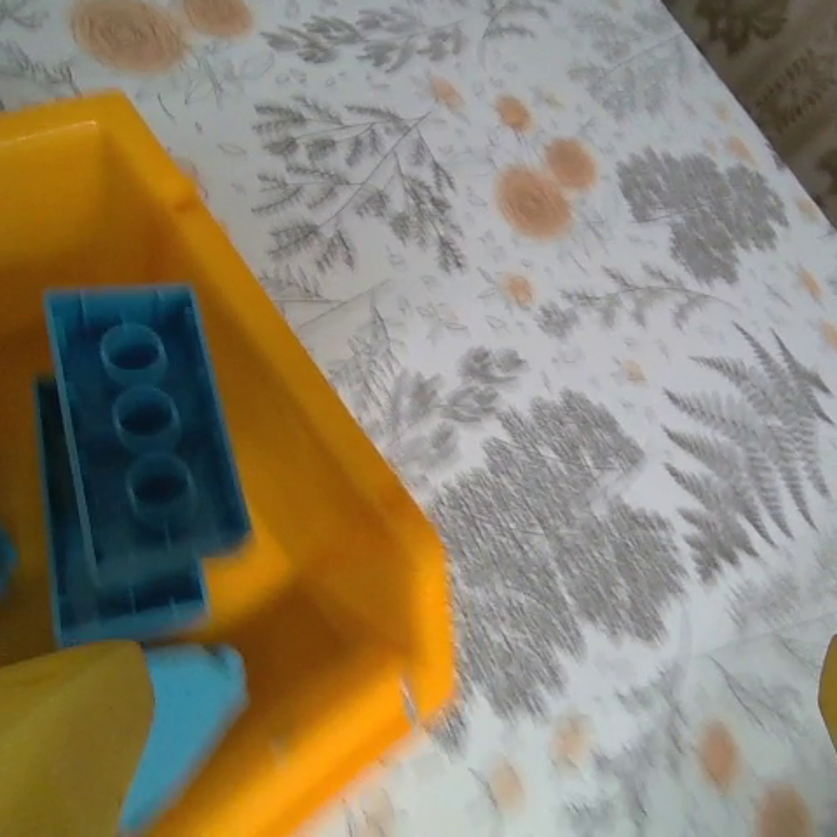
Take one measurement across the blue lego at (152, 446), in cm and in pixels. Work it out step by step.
Actual size ~ 6.5 cm
Opposite edges: (127, 287), (171, 568)
Size in pixels = sqrt((171 - 127)**2 + (568 - 287)**2) = 284 px
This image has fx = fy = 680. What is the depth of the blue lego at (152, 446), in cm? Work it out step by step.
Distance = focal length * actual size / size in pixels = 680 * 6.5 / 284 = 15.6 cm
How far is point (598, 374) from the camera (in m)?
0.305
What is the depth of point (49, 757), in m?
0.074
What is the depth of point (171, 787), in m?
0.152
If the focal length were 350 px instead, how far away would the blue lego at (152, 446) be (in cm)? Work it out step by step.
Distance = focal length * actual size / size in pixels = 350 * 6.5 / 284 = 8.0 cm
